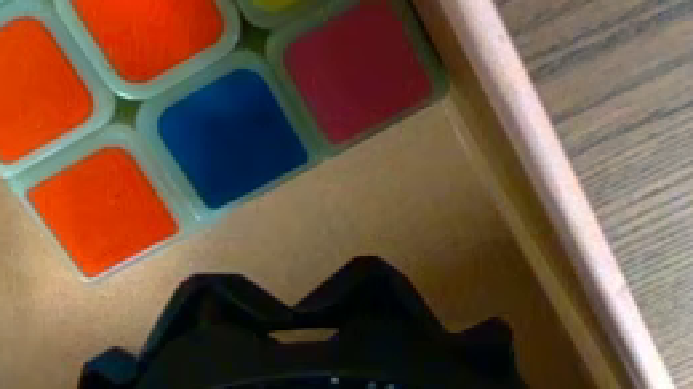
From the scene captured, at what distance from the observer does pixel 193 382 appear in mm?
79

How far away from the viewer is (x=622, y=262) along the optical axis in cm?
18.7

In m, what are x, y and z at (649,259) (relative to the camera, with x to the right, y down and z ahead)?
(0.064, 0.014, 0.187)

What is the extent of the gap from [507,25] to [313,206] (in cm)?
5.2

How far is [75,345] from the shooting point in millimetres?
182

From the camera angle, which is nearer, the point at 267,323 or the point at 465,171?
the point at 267,323

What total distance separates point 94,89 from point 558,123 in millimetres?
101

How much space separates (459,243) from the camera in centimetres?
17.9

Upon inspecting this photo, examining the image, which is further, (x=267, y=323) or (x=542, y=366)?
(x=542, y=366)

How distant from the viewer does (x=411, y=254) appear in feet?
0.586

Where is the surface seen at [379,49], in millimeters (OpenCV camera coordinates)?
(4, -17, 104)

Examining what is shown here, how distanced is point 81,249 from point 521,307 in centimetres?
10.4

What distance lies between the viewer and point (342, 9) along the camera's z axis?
3.99 inches

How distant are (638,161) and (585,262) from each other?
117mm

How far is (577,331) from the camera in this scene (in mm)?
182

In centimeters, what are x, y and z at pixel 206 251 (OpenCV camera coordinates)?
(-2.8, 1.1, 17.5)

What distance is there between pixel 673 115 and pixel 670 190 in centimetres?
1.6

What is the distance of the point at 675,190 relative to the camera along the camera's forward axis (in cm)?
18.1

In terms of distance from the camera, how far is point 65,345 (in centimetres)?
18.2
